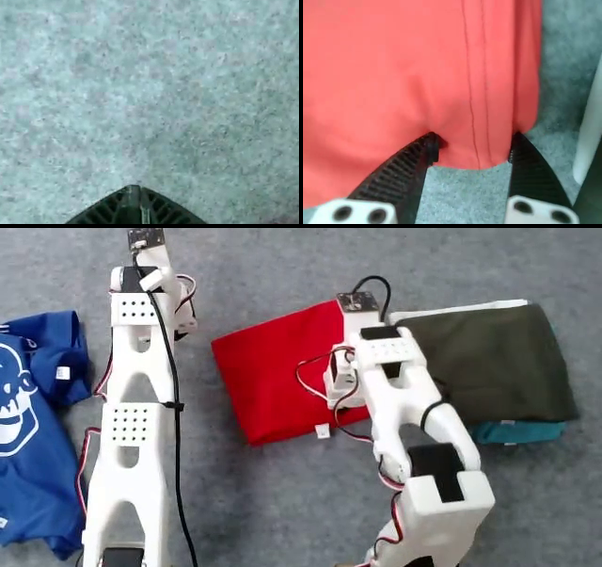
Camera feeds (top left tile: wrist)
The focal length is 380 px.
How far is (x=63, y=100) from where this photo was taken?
0.126 metres

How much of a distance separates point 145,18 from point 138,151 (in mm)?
44

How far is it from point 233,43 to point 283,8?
0.063ft

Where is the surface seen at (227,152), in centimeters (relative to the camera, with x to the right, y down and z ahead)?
(2.7, 1.4, 13.1)

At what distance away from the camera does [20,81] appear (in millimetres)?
124

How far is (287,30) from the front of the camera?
4.89 inches

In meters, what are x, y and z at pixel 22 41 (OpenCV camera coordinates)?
(-0.040, -0.022, 0.122)

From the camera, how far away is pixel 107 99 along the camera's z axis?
126mm

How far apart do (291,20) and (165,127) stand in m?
0.054

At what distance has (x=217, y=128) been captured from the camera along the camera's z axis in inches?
5.09

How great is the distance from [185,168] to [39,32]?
0.066 metres

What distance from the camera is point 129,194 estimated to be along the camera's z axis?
118 mm

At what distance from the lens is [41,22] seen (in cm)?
12.1

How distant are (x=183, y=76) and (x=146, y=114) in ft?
0.059

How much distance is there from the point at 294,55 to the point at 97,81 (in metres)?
0.066

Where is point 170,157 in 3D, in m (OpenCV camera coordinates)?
(0.007, 0.016, 0.130)

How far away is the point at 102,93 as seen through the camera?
12.6 cm

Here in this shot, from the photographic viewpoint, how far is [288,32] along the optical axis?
124 millimetres
